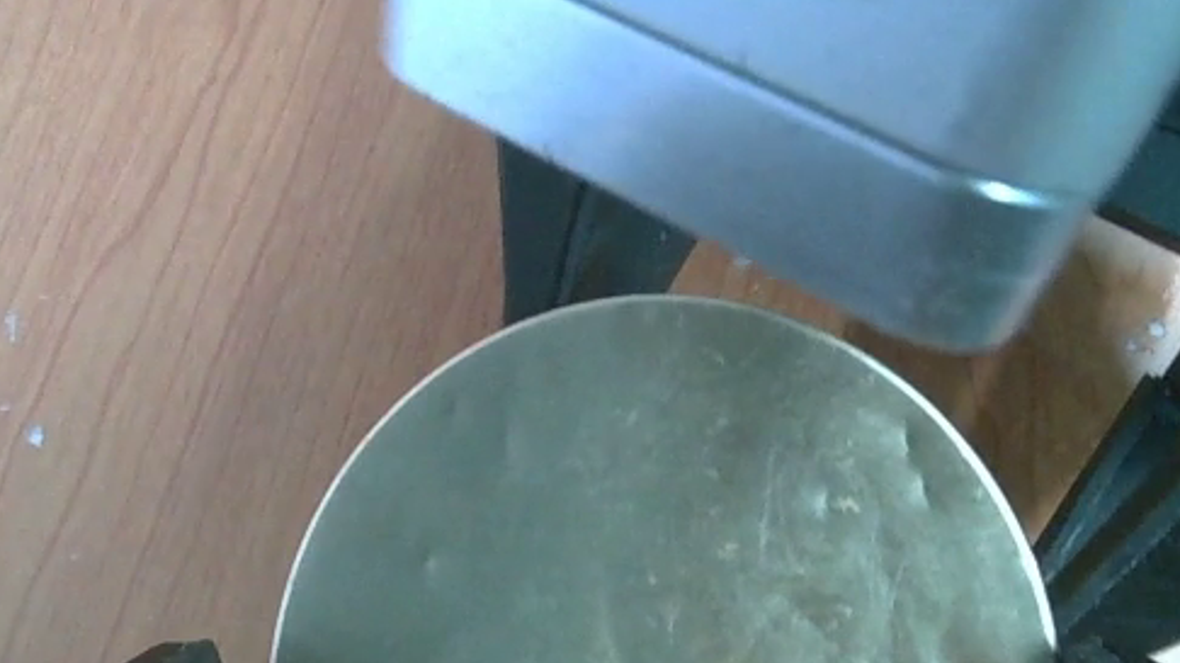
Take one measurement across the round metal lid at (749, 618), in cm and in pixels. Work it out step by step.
Real size ~ 7.9 cm
Edge pixels: (282, 618), (1047, 618)
Apparent size = 1047 - 282 = 765 px
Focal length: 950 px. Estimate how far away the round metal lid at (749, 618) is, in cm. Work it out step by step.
Depth = focal length * real size / apparent size = 950 * 7.9 / 765 = 9.8 cm
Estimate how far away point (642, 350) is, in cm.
10.7
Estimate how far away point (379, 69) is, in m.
0.196
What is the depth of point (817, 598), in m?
0.098
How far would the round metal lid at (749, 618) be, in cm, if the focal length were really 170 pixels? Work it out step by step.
Depth = focal length * real size / apparent size = 170 * 7.9 / 765 = 1.8 cm
